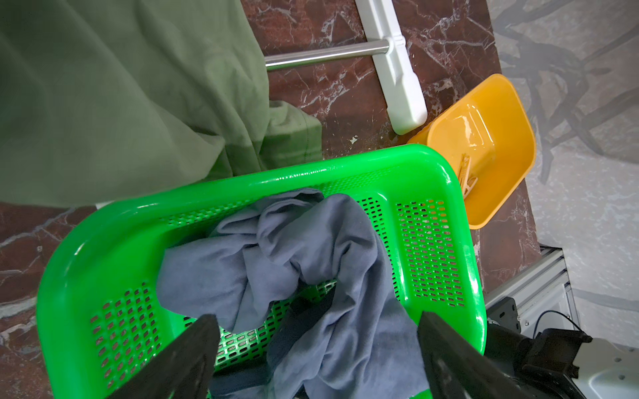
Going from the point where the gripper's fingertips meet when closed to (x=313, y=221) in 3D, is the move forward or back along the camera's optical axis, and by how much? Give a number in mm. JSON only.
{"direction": "forward", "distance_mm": 96}

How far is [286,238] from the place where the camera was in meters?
0.185

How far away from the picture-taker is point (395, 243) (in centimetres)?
34.2

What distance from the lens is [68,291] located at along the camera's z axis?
0.456ft

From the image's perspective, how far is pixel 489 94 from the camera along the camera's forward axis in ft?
1.288

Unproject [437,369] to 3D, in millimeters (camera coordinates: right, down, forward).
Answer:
(44, 59, 82)

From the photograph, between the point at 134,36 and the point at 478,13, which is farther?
the point at 478,13

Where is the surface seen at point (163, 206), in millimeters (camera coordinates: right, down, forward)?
(-110, 5, 159)

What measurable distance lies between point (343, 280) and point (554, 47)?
2.104 feet

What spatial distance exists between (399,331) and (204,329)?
172mm

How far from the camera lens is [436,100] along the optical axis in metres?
0.403

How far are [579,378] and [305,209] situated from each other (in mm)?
379

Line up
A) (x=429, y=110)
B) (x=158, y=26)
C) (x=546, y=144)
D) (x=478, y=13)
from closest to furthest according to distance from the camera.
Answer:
(x=158, y=26) < (x=429, y=110) < (x=478, y=13) < (x=546, y=144)

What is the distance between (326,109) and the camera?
321 millimetres

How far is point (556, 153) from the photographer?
487 mm

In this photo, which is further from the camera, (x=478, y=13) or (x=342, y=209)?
(x=478, y=13)

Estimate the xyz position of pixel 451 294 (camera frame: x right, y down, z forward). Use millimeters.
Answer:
(173, 117, 290)

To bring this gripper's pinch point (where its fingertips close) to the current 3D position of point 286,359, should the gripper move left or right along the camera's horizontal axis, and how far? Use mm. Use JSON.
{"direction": "left", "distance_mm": 25}

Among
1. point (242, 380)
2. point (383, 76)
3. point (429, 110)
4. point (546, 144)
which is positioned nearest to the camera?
point (242, 380)

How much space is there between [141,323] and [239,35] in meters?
0.266

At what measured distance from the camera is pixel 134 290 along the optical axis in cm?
19.5

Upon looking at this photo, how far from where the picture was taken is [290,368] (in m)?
0.176

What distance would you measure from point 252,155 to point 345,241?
0.129 metres

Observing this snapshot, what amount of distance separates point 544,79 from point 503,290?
1.402 feet

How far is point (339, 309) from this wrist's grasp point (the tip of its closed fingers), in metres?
0.083

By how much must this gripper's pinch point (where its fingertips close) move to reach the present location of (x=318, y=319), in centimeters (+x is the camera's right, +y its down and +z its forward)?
(0.0, 4.5, 9.4)
